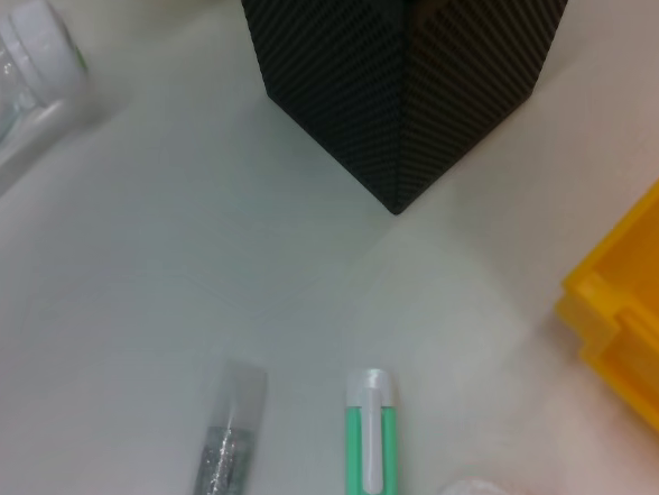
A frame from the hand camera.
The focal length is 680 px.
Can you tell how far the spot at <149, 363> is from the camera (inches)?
8.9 in.
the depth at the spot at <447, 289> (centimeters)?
23.0 cm.
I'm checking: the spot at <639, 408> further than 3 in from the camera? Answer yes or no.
Yes.
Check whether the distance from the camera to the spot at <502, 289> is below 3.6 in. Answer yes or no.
No.
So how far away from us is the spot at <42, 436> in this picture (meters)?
0.221 m.
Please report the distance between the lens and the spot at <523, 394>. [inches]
8.5 in.
